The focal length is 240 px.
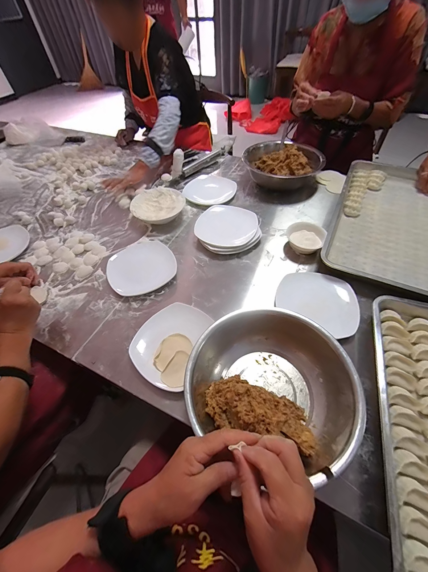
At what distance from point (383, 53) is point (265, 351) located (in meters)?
1.031

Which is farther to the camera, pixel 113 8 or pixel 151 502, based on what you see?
pixel 113 8

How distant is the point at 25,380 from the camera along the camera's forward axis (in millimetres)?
446

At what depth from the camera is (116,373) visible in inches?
19.56

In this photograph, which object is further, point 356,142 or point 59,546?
point 356,142

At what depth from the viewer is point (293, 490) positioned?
21.8 centimetres

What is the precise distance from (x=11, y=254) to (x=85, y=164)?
525mm

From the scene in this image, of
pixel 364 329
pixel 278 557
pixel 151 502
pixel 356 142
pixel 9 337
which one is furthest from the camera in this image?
pixel 356 142

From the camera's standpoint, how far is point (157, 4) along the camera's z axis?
1.837 m

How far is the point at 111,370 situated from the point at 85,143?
3.821ft

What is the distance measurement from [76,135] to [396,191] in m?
1.424

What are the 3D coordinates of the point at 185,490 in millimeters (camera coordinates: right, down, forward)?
(-29, 208, 246)

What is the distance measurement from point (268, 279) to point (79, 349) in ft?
1.559

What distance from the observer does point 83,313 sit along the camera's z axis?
0.588 m

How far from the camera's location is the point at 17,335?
48.8 cm

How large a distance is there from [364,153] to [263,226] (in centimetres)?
62.7

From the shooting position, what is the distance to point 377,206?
0.779 m

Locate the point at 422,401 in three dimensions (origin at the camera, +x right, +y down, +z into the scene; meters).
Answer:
(0.364, 0.201, 0.422)

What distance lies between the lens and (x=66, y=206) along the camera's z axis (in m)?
0.864

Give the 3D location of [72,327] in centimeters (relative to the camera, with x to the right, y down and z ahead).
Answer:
(-33.3, 9.7, 56.8)

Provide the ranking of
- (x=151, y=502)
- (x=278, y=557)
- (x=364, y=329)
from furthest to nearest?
(x=364, y=329)
(x=151, y=502)
(x=278, y=557)

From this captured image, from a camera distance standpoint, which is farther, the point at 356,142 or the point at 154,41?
the point at 356,142

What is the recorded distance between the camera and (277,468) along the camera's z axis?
0.749 ft
